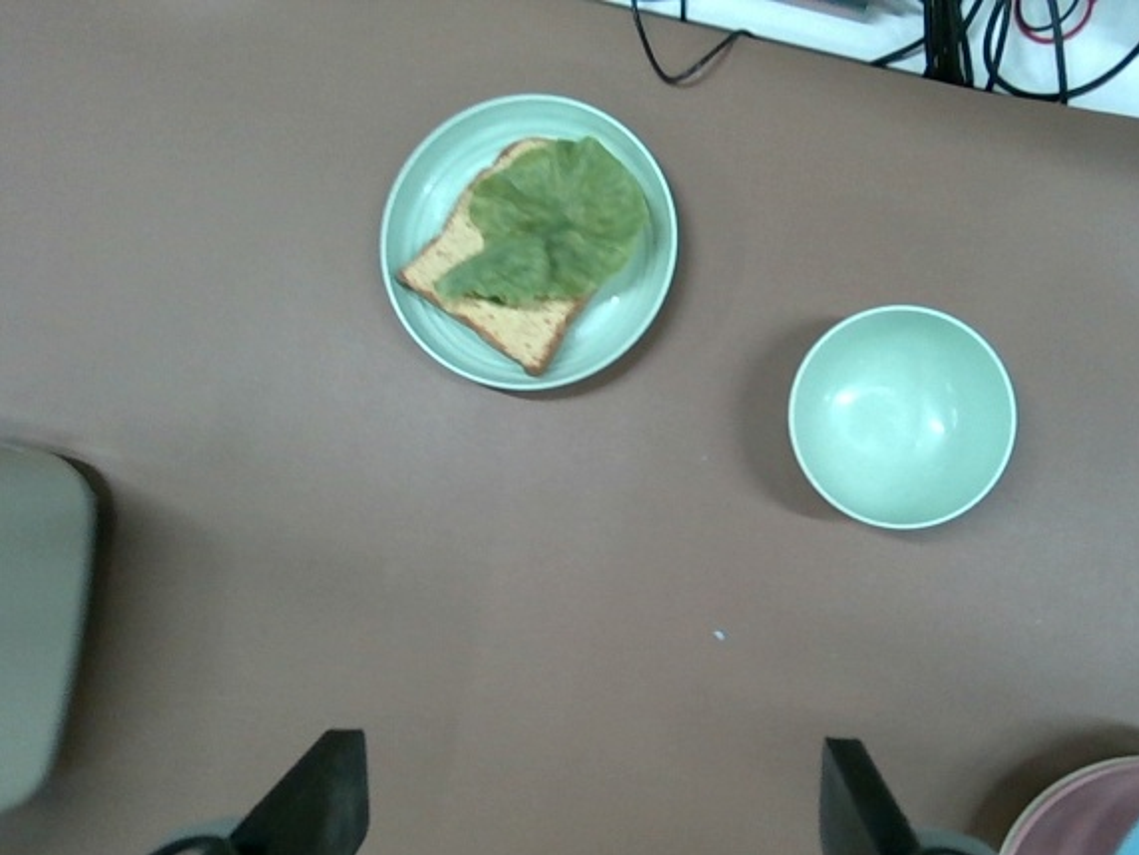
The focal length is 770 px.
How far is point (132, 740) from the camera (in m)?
0.537
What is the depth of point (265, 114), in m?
0.550
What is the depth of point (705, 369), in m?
0.525
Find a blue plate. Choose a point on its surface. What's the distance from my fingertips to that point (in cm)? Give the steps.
Where the fingertips would meet: pixel (595, 779), depth ≈ 16.4 cm
Blue plate: pixel (466, 144), depth ≈ 52.8 cm
Forward = object depth - fingertip depth = 52.8 - 16.4 = 36.4 cm
Right of the fingertips ≈ -11.1 cm
Down from the fingertips ≈ -29.7 cm
Distance = √(forward² + right² + down²) = √(36.4² + (-11.1)² + (-29.7)²) = 48.3 cm
